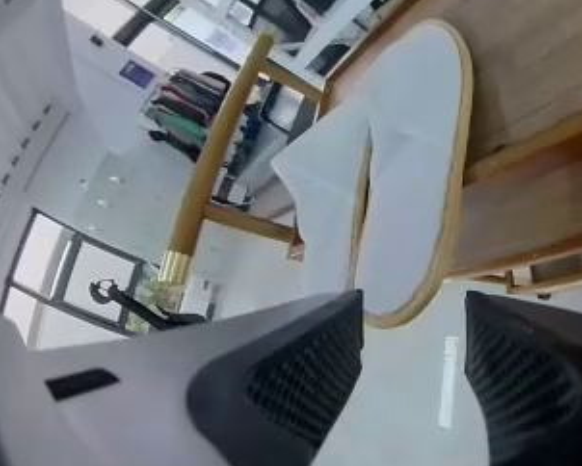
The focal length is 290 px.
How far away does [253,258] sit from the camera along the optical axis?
2.982 metres

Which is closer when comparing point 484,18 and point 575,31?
point 575,31

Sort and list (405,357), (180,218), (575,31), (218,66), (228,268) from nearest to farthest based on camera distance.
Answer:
(575,31), (180,218), (405,357), (228,268), (218,66)

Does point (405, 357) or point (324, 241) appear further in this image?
point (405, 357)

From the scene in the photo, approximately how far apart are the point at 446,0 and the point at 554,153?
23.4 cm

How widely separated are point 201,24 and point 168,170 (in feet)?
9.118

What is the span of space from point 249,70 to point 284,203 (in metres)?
2.063

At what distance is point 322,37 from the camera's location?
0.922 m

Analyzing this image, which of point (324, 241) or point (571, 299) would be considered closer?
point (324, 241)

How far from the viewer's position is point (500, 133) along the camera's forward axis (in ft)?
0.416

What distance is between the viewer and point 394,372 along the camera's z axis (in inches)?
39.75

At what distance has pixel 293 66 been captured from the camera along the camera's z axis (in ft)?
3.522

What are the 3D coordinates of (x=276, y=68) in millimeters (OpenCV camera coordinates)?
(-35, -237, 402)

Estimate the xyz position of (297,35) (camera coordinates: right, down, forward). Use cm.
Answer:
(-3.2, -96.3, 128.5)

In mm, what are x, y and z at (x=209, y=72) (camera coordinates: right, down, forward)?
(-1276, -2129, 3880)

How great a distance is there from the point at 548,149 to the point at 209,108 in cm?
418.8

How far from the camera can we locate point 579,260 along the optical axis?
1.436ft

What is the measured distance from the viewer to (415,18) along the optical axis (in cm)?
25.0

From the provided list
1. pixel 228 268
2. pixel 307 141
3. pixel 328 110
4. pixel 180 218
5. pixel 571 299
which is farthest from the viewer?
pixel 228 268

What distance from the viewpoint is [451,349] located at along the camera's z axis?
2.637 ft

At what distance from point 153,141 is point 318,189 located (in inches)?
156.96

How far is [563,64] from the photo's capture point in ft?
0.290

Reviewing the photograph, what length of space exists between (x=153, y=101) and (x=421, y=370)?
13.192 feet
